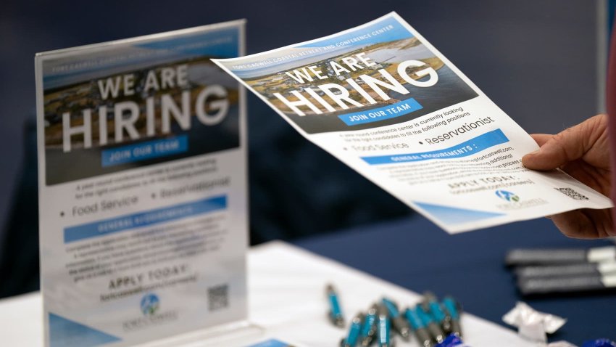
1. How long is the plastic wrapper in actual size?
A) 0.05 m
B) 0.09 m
A
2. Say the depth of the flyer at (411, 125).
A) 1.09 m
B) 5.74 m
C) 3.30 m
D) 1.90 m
A
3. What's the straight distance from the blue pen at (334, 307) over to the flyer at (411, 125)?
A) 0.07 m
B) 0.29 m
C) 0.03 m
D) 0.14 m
B
